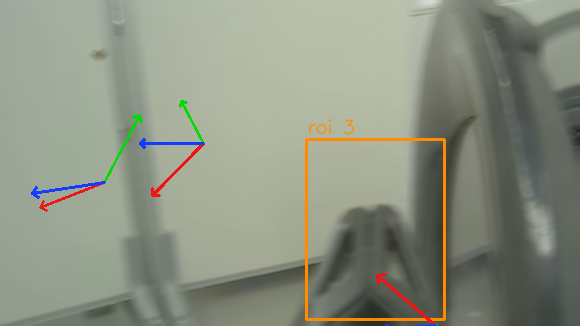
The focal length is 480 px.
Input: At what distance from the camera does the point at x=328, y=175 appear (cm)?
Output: 139 centimetres
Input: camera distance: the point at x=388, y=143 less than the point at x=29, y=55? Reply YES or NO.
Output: NO
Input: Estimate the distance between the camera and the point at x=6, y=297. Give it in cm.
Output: 122 centimetres
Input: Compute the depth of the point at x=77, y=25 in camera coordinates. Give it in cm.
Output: 116 centimetres
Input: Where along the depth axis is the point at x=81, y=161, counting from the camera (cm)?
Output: 122 centimetres
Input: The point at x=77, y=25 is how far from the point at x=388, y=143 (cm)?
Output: 85 centimetres
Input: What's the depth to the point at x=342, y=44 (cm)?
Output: 133 centimetres
